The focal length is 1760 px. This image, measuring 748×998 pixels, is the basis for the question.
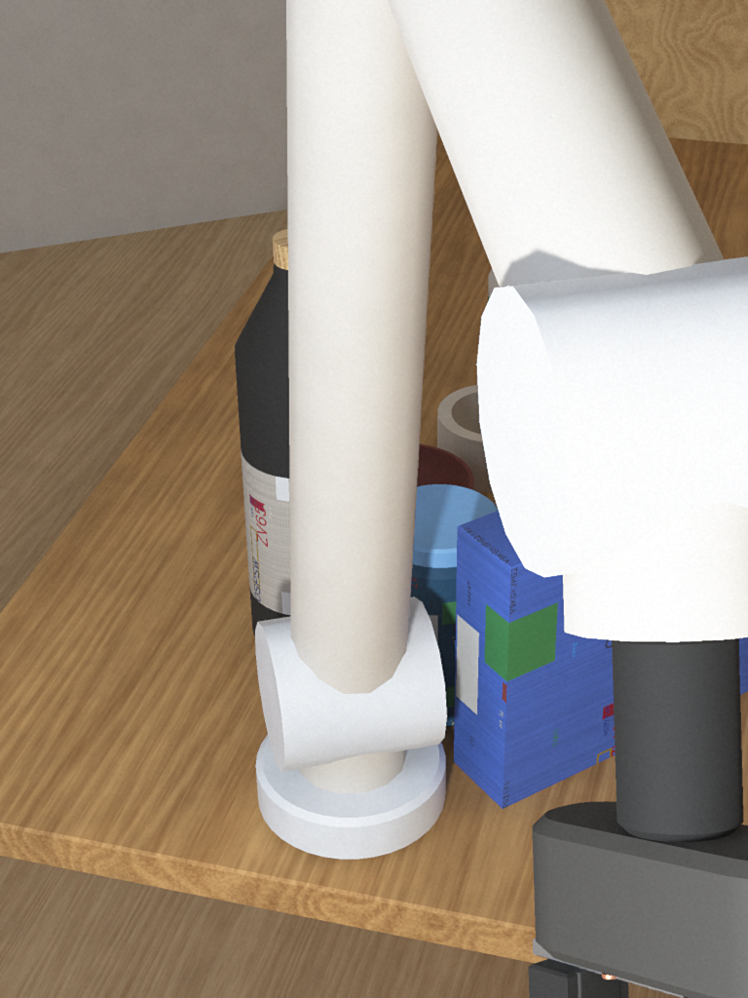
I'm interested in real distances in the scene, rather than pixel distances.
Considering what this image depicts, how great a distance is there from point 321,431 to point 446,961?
135.1 cm

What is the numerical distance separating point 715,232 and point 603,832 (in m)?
1.388

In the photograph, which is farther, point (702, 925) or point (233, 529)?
point (233, 529)

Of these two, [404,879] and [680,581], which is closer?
[680,581]

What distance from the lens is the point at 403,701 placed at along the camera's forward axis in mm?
1055

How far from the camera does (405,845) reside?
110.0cm

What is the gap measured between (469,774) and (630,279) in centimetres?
66.3

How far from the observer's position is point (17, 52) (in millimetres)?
3616

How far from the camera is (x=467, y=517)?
1.151 meters

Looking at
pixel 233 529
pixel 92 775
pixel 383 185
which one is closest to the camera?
pixel 383 185

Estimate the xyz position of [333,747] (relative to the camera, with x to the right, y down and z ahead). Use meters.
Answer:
(-0.024, 0.149, 1.059)

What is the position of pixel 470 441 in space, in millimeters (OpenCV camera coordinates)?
(79, -46, 1428)

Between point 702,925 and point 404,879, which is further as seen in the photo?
point 404,879

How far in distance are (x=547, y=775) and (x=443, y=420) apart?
0.399 m

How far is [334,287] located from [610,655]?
378 millimetres

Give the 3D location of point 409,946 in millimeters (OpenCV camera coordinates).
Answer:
(43, 546, 2143)

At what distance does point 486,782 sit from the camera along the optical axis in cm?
113.9

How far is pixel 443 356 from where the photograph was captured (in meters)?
1.647

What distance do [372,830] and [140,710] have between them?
0.221 m

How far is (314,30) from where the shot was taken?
76.5 cm

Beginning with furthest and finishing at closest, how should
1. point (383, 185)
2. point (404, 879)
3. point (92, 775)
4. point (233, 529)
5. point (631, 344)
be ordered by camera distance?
1. point (233, 529)
2. point (92, 775)
3. point (404, 879)
4. point (383, 185)
5. point (631, 344)

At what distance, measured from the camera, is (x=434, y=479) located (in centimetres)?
143.0

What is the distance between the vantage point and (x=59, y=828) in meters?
1.124
